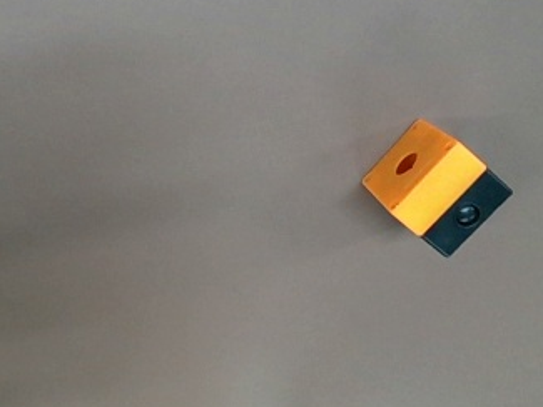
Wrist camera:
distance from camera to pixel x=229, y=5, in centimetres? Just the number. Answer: 49.4
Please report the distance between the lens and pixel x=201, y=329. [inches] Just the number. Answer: 23.3
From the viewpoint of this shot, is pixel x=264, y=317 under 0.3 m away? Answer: no
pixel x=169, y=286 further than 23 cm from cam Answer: yes
